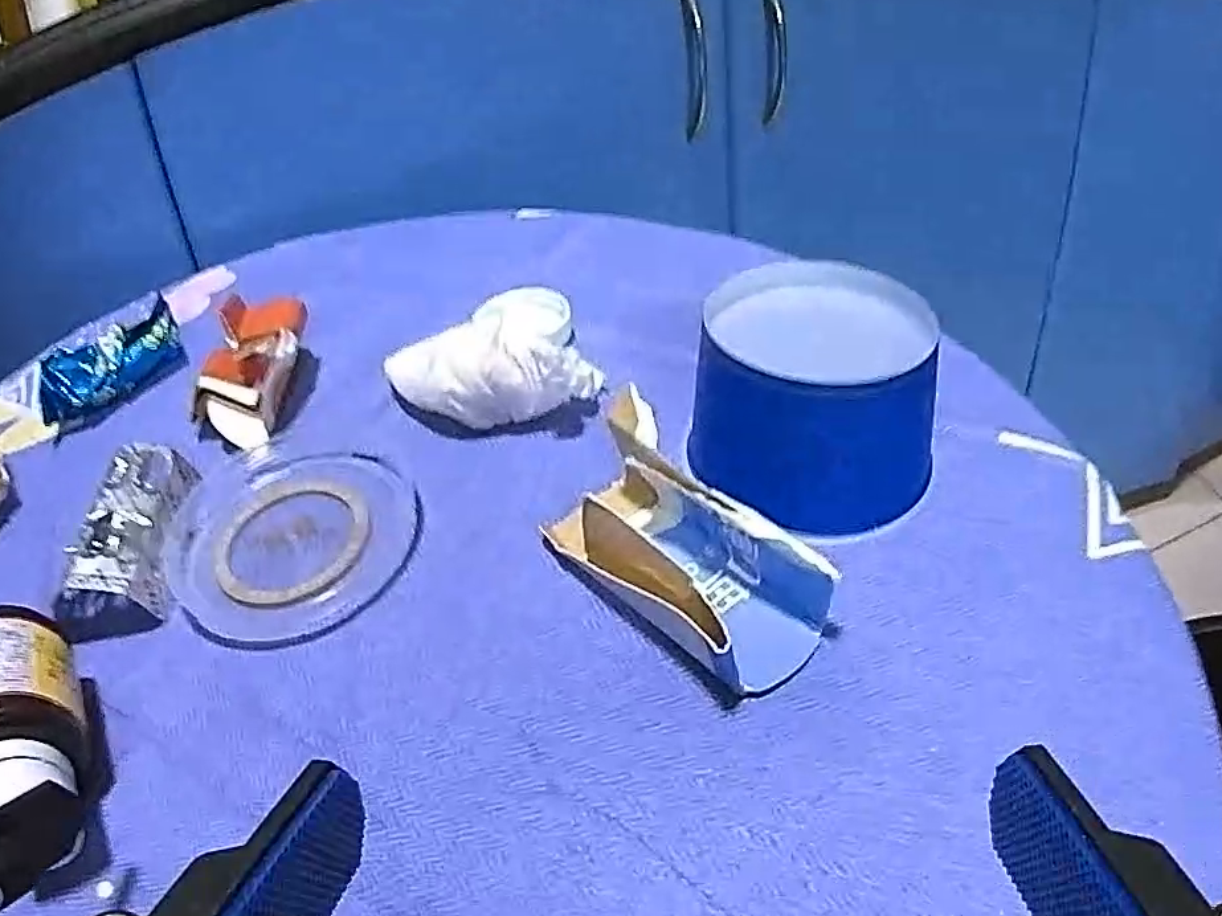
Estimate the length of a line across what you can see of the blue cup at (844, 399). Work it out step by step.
Actual span: about 6.8 cm
Endpoints: (696, 390), (934, 405)
Span in pixels = sqrt((934 - 696)^2 + (405 - 390)^2) = 238 px
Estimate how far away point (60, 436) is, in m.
0.297
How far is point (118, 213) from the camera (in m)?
0.388
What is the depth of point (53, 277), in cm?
38.9
